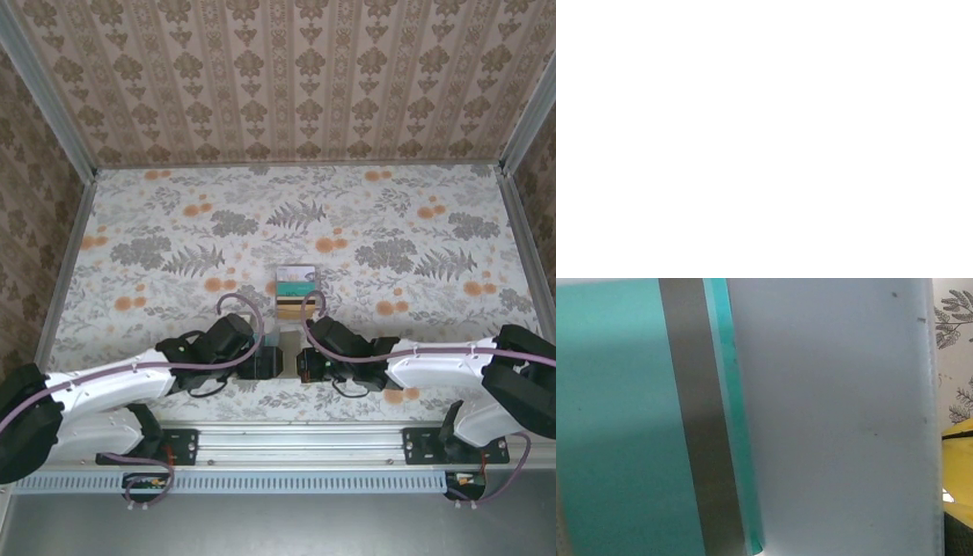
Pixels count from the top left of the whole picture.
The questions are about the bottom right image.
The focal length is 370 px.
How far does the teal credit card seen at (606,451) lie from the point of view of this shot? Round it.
approx. 10 cm
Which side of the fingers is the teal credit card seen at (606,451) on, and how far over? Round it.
left by 3 cm
